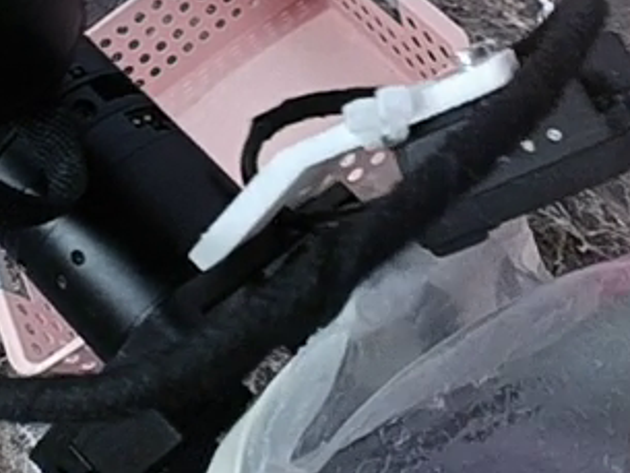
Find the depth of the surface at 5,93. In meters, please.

0.132 meters

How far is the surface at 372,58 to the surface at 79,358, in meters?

0.269 meters

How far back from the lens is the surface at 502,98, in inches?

4.8 inches

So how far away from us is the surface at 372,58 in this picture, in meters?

0.465 meters

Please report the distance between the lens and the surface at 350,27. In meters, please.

0.483 meters

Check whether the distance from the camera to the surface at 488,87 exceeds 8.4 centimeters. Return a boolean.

true

